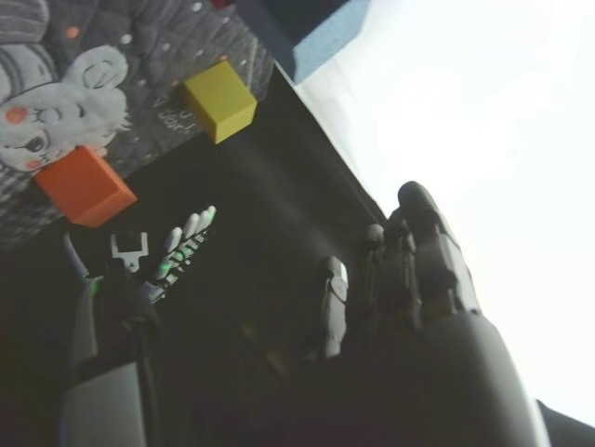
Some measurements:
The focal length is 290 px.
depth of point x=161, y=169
46.6 cm.
